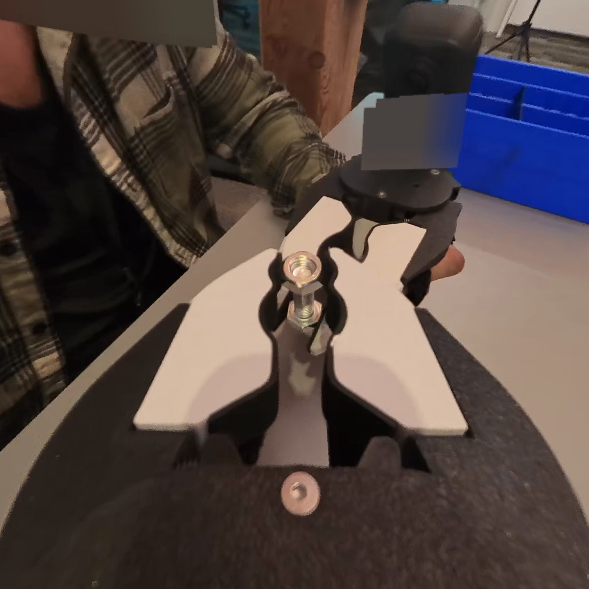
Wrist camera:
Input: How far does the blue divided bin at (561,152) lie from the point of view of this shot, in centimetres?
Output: That's 33.3 centimetres.
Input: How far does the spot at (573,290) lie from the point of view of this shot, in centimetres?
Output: That's 32.7 centimetres.
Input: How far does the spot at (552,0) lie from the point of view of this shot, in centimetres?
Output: That's 305.5 centimetres.
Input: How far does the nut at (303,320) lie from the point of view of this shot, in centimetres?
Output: That's 15.5 centimetres.
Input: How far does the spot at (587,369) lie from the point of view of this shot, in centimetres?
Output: That's 27.7 centimetres.
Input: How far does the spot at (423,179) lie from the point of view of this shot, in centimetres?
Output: That's 19.3 centimetres.
